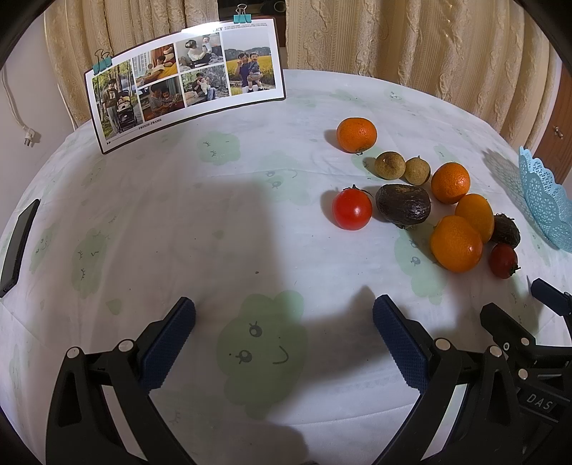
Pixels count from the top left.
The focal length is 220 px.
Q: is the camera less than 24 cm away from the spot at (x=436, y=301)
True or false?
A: True
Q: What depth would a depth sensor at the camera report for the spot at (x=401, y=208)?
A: Roughly 12.7 cm.
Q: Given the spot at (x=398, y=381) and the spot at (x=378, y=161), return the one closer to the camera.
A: Should be the spot at (x=398, y=381).
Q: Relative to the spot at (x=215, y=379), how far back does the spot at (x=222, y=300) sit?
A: The spot at (x=222, y=300) is farther by 2.6 cm.
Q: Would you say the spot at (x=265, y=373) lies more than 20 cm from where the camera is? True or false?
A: False
